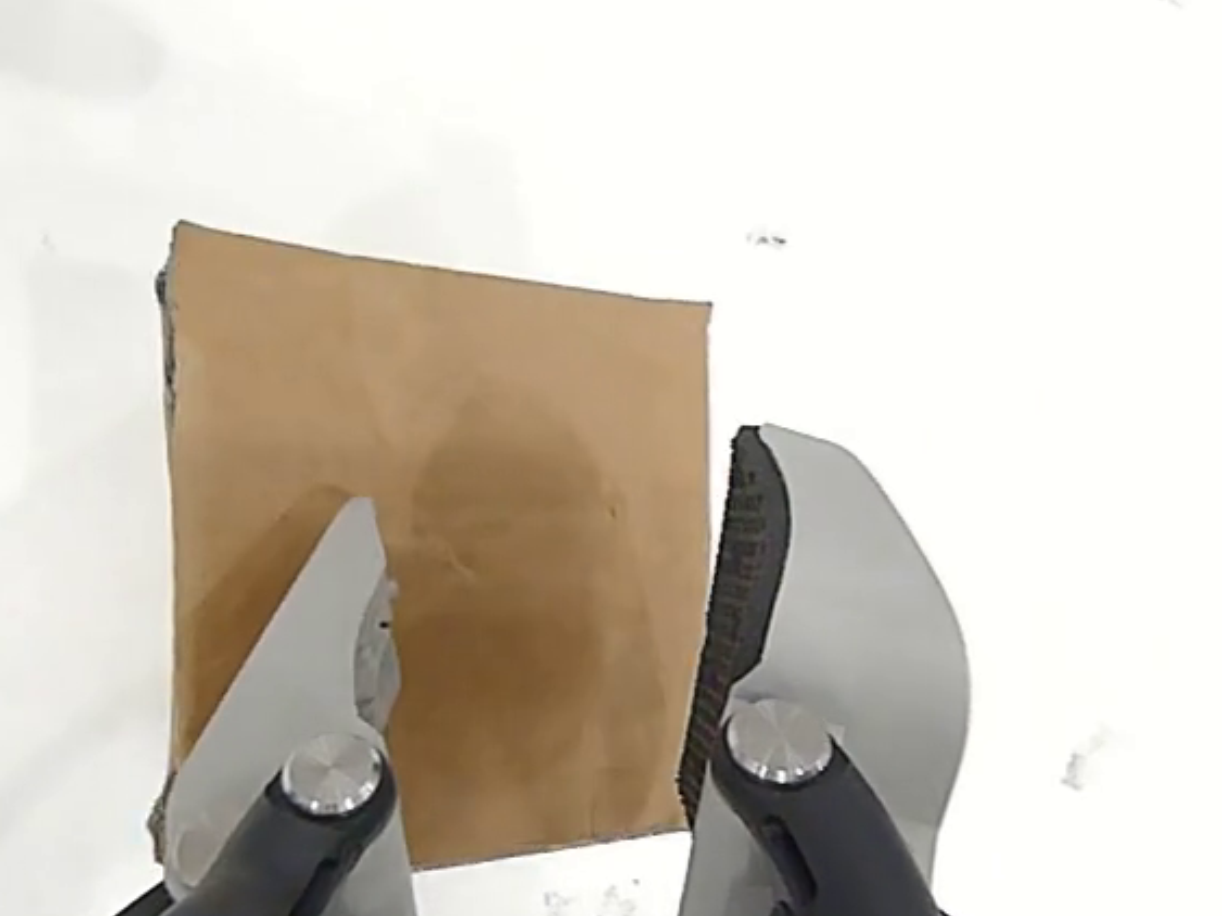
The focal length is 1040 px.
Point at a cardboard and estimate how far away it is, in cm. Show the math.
Location: (528, 433)
Opposite edges: (436, 270), (436, 864)
Size in pixels = 864 - 270 = 594 px
Physical size ≈ 7.9 cm
Distance from the camera = focal length · physical size / size in pixels = 1040 · 7.9 / 594 = 13.8 cm
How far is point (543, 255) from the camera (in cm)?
23.9
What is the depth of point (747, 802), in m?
0.081
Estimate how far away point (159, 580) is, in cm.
21.5
